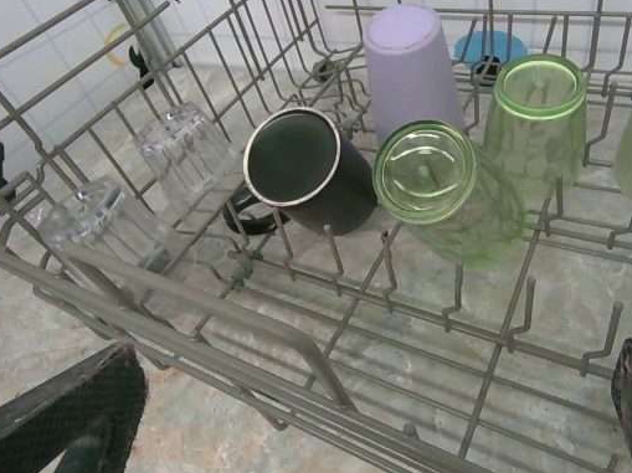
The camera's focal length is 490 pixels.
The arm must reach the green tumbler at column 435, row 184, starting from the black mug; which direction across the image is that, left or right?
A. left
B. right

B. right

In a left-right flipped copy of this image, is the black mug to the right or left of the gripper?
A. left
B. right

B. right

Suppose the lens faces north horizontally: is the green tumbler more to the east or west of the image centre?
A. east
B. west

A. east

